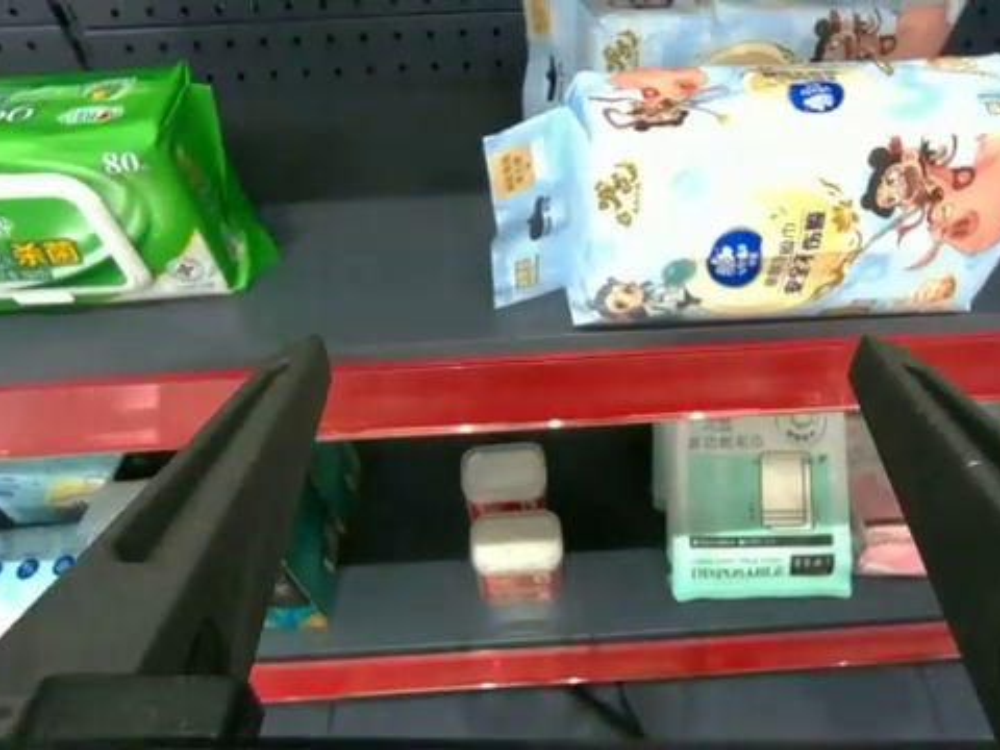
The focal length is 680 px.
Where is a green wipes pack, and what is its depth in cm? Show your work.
Location: (65, 201)
Opposite edges: (66, 76), (78, 302)
Size in pixels = √((78 - 66)² + (302 - 76)²) = 226 px
True size ≈ 10.7 cm
Distance = focal length · true size / size in pixels = 680 · 10.7 / 226 = 32.2 cm
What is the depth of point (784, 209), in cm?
28.8
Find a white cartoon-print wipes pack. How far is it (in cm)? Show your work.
Location: (763, 190)
Opposite edges: (781, 66), (791, 315)
Size in pixels = √((791 - 781)² + (315 - 66)²) = 249 px
True size ≈ 11.1 cm
Distance = focal length · true size / size in pixels = 680 · 11.1 / 249 = 30.3 cm
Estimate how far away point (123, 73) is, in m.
0.318
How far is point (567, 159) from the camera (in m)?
0.288
